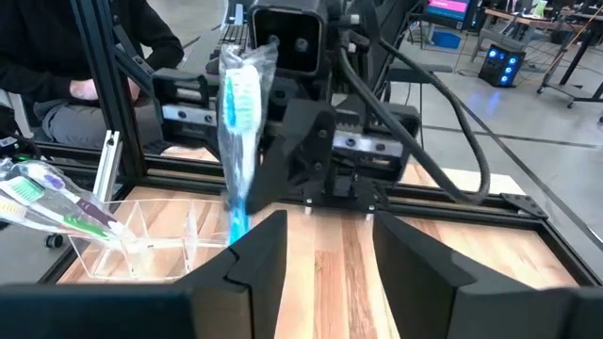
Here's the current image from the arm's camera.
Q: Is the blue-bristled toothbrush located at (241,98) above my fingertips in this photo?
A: yes
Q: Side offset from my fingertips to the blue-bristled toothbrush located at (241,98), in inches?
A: left 1.4 in
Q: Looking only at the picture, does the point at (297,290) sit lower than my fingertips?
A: yes
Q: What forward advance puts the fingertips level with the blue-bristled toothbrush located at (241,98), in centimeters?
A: about 4.0 cm
